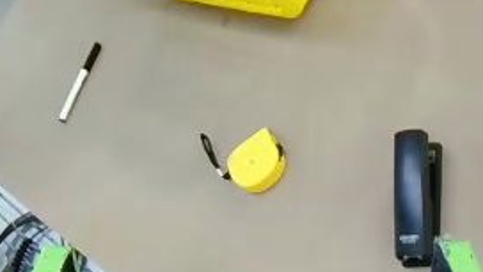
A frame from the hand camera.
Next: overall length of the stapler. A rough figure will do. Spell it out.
Five inches.
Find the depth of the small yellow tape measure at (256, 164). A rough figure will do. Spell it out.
Twenty-six inches.
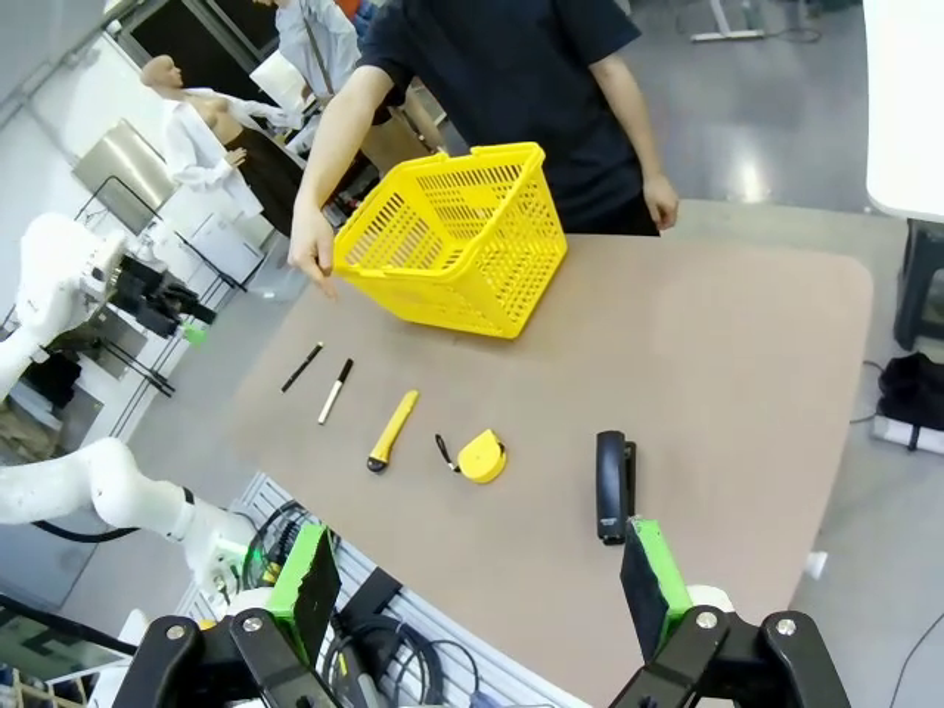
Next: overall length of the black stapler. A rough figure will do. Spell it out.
Five inches.
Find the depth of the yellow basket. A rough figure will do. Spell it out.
Thirty-eight inches.
